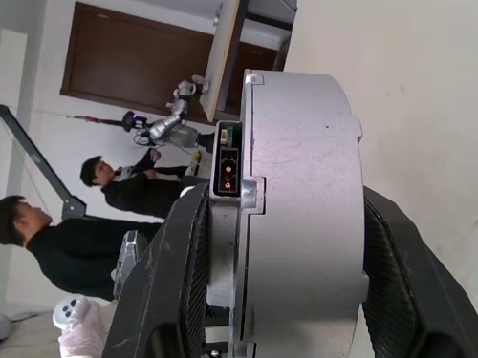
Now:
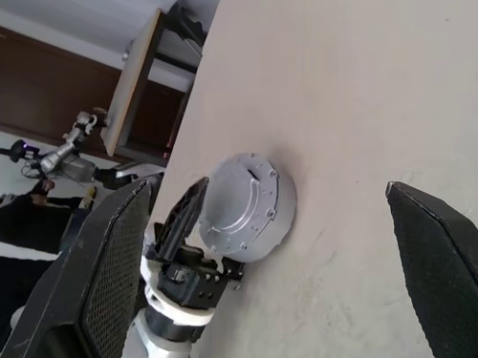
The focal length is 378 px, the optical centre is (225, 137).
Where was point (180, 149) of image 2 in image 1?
hidden
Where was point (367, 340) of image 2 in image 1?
out of view
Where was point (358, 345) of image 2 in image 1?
out of view
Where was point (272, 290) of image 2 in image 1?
hidden
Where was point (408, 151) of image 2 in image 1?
out of view
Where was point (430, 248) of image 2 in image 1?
on the gripper
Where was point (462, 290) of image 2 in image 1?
on the gripper
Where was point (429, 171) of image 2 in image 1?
out of view
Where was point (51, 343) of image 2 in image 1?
on the gripper
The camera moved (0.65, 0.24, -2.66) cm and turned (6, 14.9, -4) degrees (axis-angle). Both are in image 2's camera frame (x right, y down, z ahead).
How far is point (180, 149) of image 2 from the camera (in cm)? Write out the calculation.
In image 1: hidden, so can't triangulate
Estimated depth ≈ 63.5 cm
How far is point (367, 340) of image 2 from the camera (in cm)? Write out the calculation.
In image 1: out of view, so can't triangulate
Estimated depth ≈ 20.8 cm
